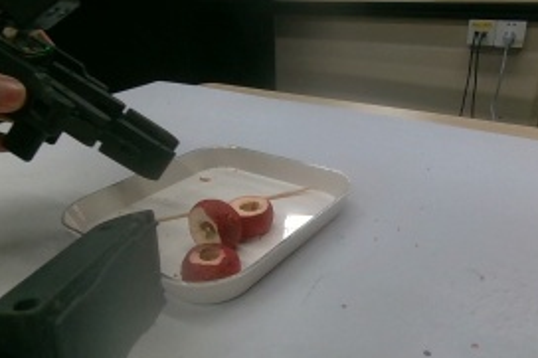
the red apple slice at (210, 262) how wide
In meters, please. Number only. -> 0.028
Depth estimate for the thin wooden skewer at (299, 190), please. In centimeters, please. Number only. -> 32.1
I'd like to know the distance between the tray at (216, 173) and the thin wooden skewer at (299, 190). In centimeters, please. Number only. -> 8.0
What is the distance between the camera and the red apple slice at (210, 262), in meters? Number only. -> 0.214
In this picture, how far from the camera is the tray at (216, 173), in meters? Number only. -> 0.356
